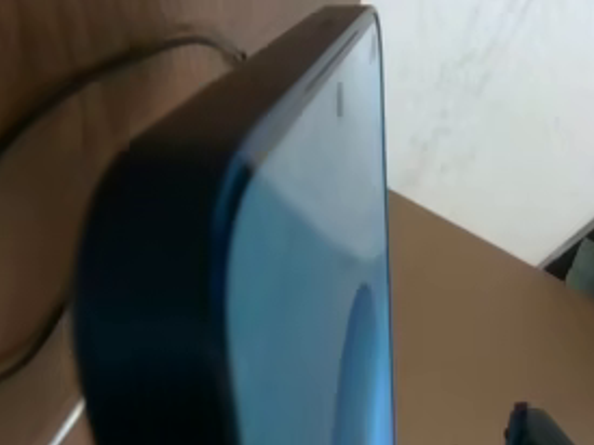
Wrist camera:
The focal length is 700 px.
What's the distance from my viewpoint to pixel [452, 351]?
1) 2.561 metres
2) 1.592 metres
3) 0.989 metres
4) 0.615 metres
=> 3
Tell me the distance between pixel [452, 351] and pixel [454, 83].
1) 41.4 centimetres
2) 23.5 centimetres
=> 1
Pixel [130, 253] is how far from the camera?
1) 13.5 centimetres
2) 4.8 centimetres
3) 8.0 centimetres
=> 2
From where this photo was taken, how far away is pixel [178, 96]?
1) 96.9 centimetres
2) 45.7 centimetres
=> 2
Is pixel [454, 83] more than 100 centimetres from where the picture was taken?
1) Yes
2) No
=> 2
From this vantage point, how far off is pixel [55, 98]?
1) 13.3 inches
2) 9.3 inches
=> 1
